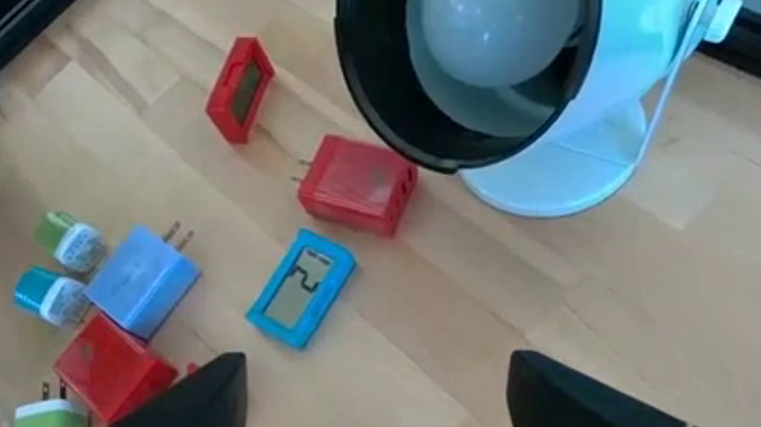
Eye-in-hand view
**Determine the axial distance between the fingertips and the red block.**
That'd be 24.9 centimeters.

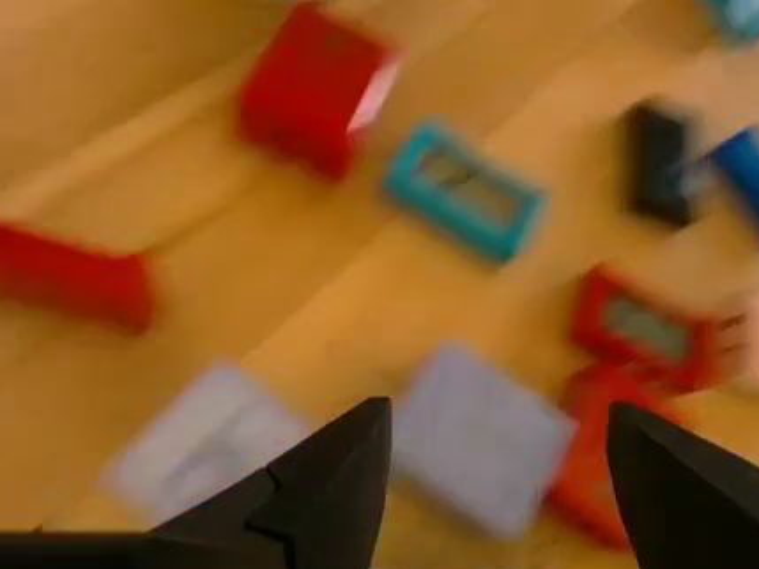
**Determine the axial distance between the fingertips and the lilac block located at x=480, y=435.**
That'd be 7.0 centimeters.

